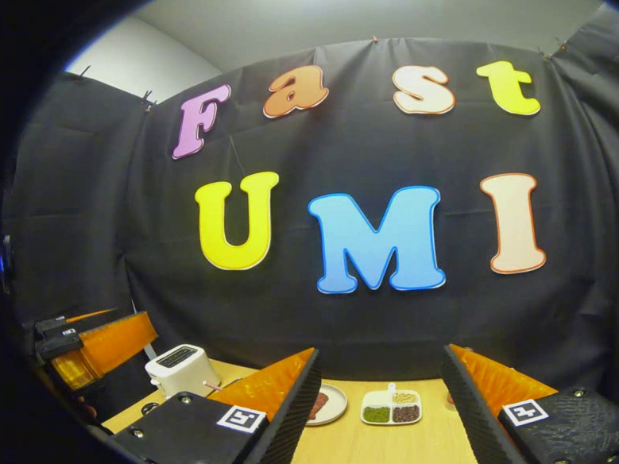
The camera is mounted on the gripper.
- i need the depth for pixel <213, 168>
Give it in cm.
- around 82.0 cm
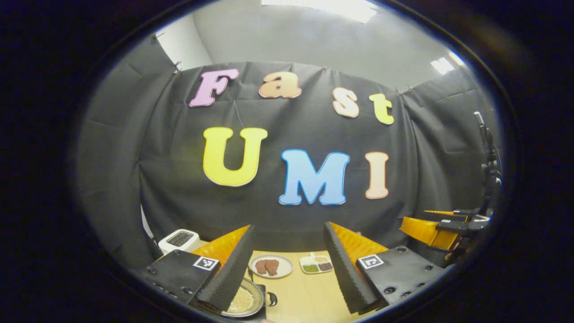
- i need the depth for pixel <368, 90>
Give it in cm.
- around 84.0 cm
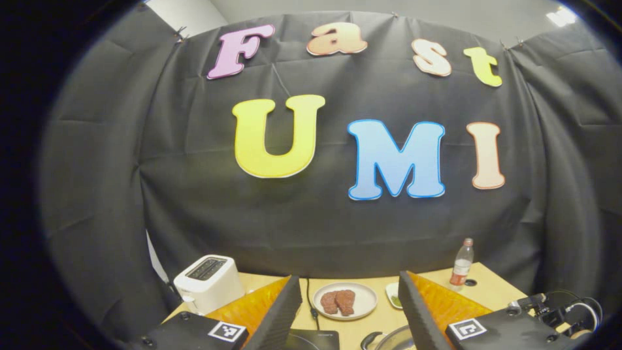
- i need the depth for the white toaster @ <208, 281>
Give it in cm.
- around 48.0 cm
